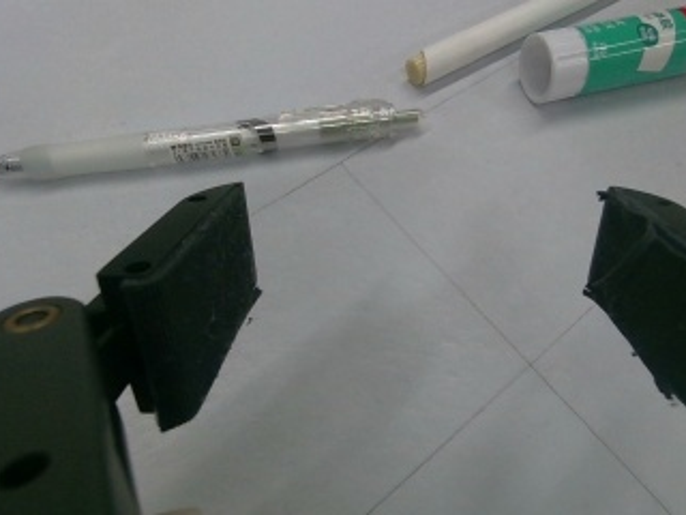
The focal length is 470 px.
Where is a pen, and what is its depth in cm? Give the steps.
Location: (365, 121)
Endpoints: (197, 126), (201, 160)
Apparent size = √((201 - 197)² + (160 - 126)²) = 34 px
Actual size ≈ 1.2 cm
Distance from the camera = focal length · actual size / apparent size = 470 · 1.2 / 34 = 16.6 cm
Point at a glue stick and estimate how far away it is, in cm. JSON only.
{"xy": [584, 59], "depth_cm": 16.4}
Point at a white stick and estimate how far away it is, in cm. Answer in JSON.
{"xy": [451, 54], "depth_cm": 18.0}
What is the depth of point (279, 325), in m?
0.136
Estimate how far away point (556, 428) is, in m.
0.125
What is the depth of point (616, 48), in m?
0.166
